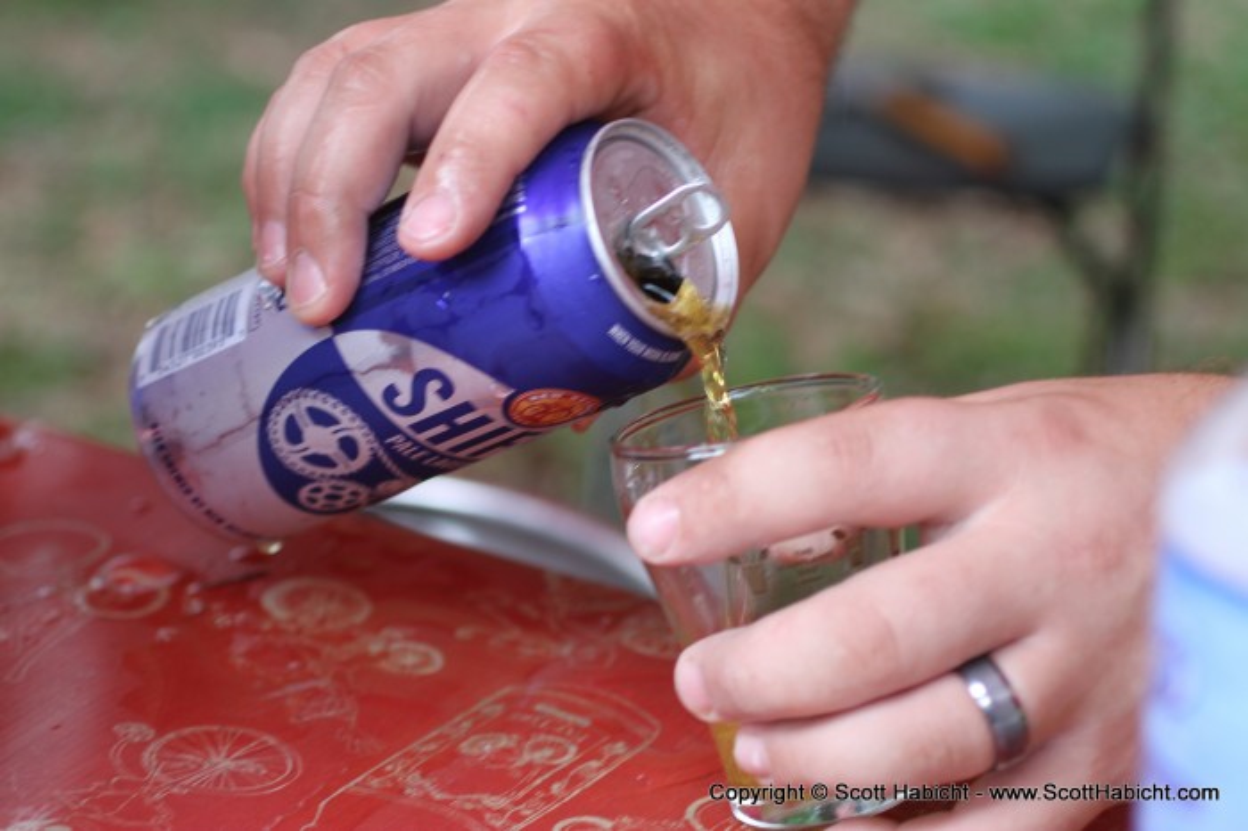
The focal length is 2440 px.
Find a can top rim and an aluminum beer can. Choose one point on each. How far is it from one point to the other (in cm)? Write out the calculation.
Can top rim: at (681, 175), depth: about 58.8 cm
Aluminum beer can: at (430, 345), depth: about 57.3 cm
Difference across the image: about 7.2 cm
Depth difference = 58.8 - 57.3 = 1.5 cm
Total distance = sqrt(difference across the image^2 + depth difference^2) = sqrt(7.2^2 + 1.5^2) = 7.4 cm
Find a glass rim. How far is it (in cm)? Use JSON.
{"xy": [735, 391], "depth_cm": 57.5}
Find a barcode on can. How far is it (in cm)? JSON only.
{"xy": [195, 332], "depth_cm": 64.0}
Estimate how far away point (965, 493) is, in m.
0.500
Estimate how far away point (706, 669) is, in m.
0.511
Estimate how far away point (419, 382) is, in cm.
57.7
